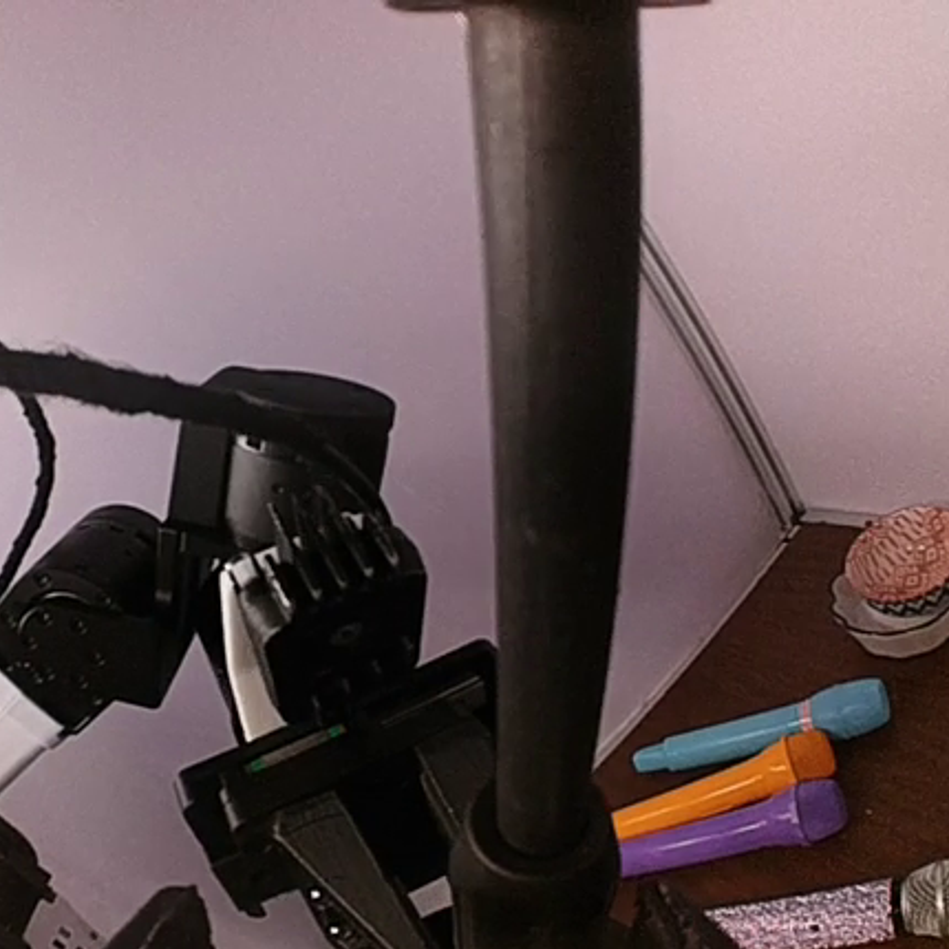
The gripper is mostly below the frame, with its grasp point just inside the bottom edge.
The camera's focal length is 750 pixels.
wrist image vertical delta from the gripper axis to the microphone at (x=934, y=903):
25.0 cm down
the microphone at (x=934, y=903) offset from fingertips along pointing direction:
14.8 cm
the microphone at (x=934, y=903) left or right of hand:
right
